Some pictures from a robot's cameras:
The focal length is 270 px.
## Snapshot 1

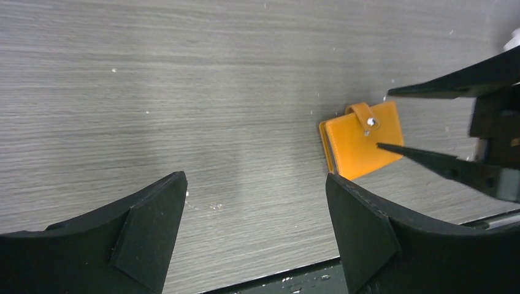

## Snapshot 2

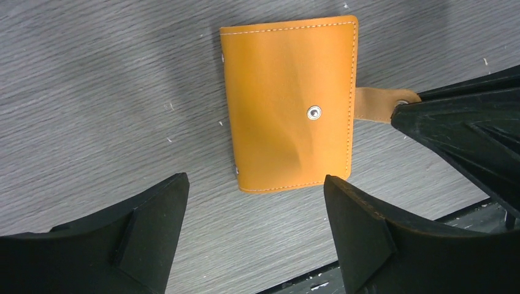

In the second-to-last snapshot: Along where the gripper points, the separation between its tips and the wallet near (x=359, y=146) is 4.5 inches.
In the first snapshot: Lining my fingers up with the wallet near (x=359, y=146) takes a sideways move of 4.6 inches right.
